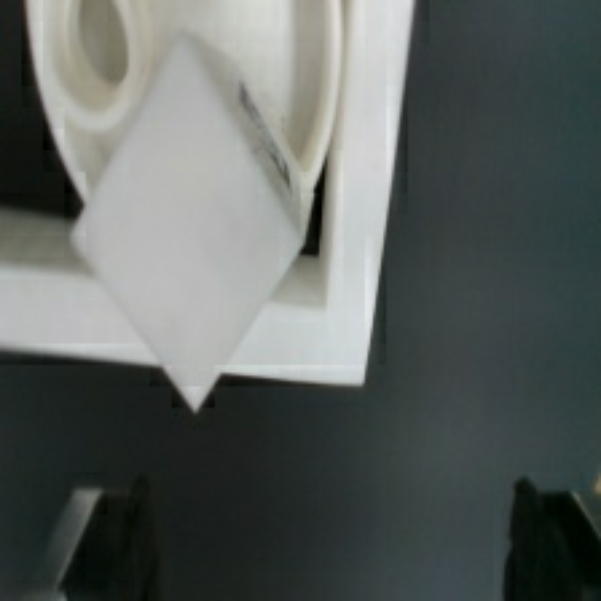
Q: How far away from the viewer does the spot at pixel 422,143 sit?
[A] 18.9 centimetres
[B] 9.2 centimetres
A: [A] 18.9 centimetres
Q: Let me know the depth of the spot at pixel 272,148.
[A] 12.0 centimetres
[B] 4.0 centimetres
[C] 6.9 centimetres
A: [A] 12.0 centimetres
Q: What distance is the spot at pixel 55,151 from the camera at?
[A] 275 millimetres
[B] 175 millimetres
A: [B] 175 millimetres
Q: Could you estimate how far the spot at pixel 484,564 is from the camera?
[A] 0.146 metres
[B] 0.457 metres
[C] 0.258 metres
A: [C] 0.258 metres
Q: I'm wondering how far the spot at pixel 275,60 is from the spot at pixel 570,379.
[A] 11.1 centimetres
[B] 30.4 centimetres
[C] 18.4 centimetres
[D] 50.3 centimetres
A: [C] 18.4 centimetres
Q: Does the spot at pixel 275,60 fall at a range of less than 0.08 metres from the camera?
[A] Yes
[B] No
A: [B] No
